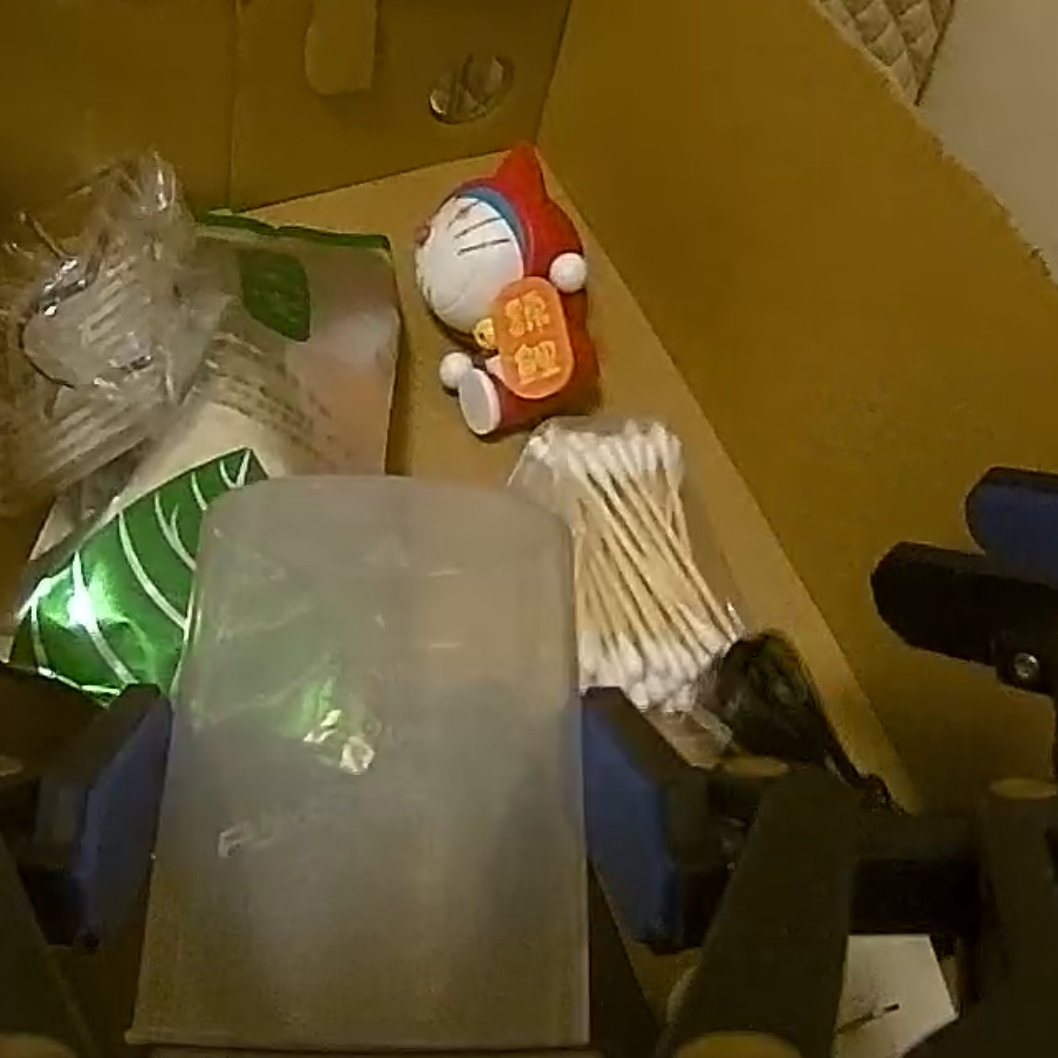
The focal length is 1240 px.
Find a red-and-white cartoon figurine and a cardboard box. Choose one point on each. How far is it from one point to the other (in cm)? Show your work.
Red-and-white cartoon figurine: pixel (500, 267), depth ≈ 32.3 cm
Cardboard box: pixel (308, 12), depth ≈ 32.5 cm
Offset across the image ≈ 8.7 cm
Depth offset = 32.5 − 32.3 = 0.2 cm
Distance = √(offset across the image² + depth offset²) = √(8.7² + 0.2²) = 8.7 cm
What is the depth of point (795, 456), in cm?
31.3
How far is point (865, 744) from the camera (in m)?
0.29
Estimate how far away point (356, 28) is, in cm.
33.5
